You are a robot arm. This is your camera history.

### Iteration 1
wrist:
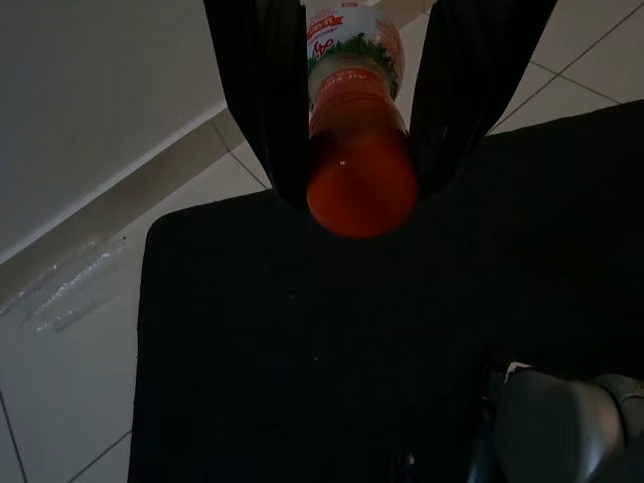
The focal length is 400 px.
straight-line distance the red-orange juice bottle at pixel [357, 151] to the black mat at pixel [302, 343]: 54.2 centimetres.
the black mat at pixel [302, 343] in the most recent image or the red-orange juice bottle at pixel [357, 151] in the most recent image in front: The red-orange juice bottle.

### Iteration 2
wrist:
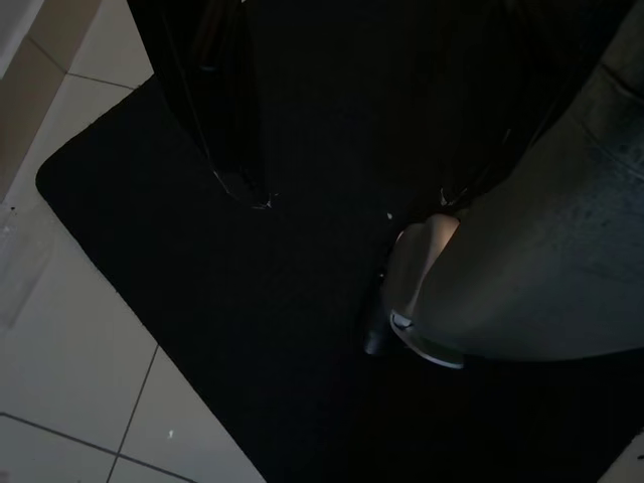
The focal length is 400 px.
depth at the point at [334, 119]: 65.7 centimetres.
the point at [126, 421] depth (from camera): 59.1 centimetres.
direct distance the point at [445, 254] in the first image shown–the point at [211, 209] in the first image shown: 44.2 centimetres.
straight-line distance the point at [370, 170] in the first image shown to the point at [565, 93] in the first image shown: 82.3 centimetres.
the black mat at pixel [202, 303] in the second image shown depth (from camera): 61.4 centimetres.
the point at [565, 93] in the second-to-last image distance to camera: 72.6 centimetres.
